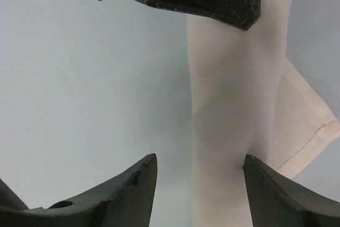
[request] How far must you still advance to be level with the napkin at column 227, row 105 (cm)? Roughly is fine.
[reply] 4 centimeters.
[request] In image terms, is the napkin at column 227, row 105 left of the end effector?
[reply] No.
